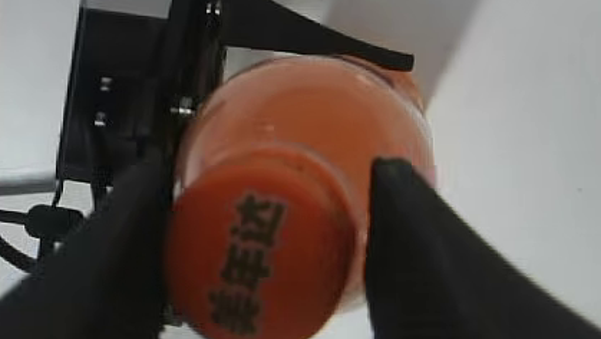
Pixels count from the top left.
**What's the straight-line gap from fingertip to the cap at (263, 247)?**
15 mm.

